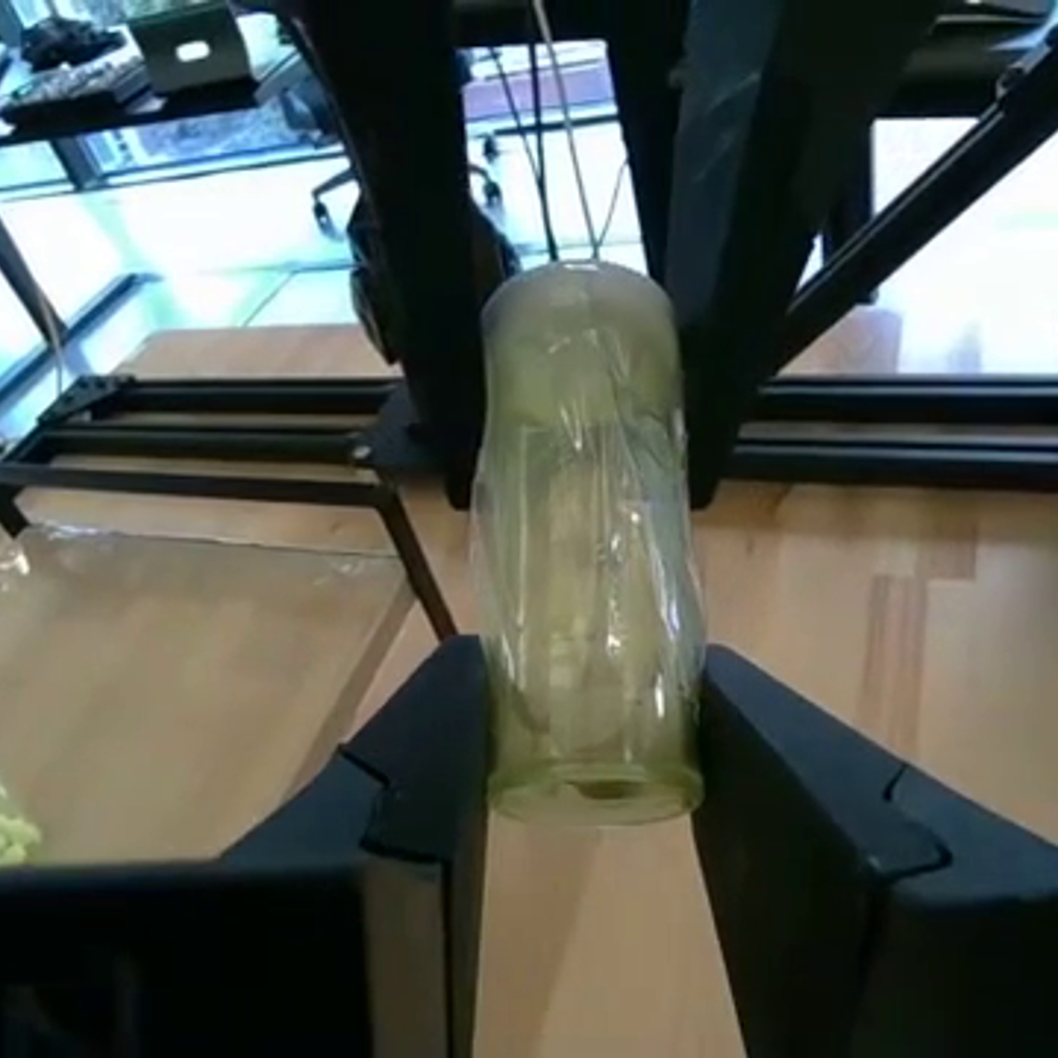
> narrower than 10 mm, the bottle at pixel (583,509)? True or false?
false
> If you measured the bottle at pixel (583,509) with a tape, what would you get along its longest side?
67 mm
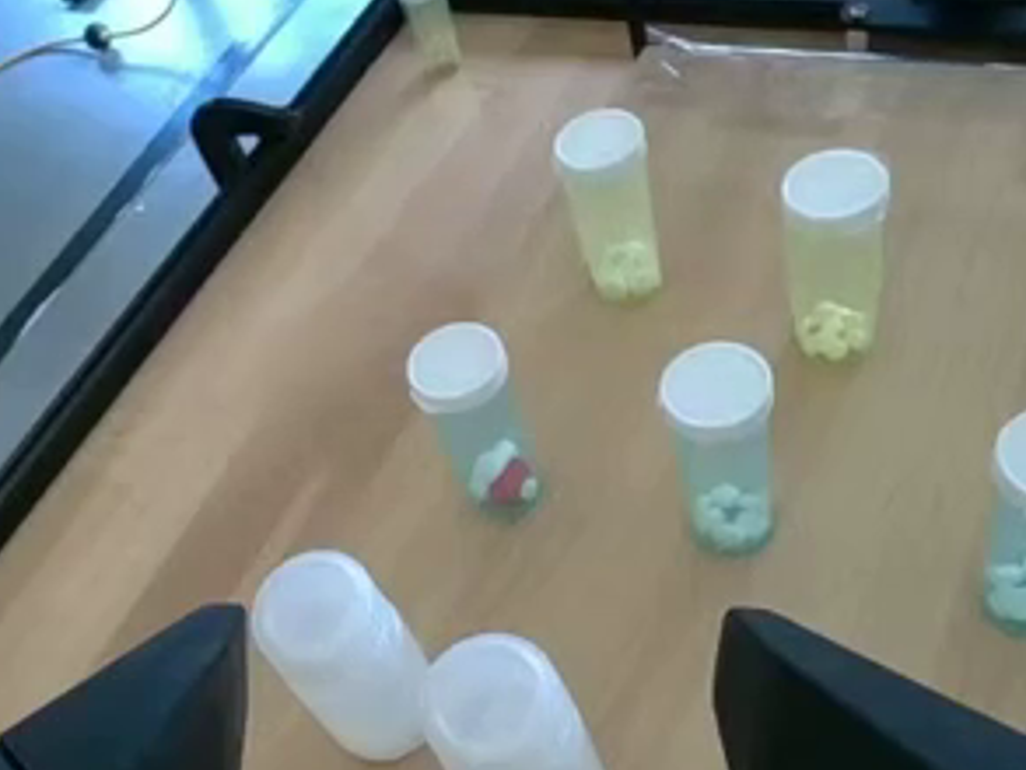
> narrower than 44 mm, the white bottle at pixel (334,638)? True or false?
true
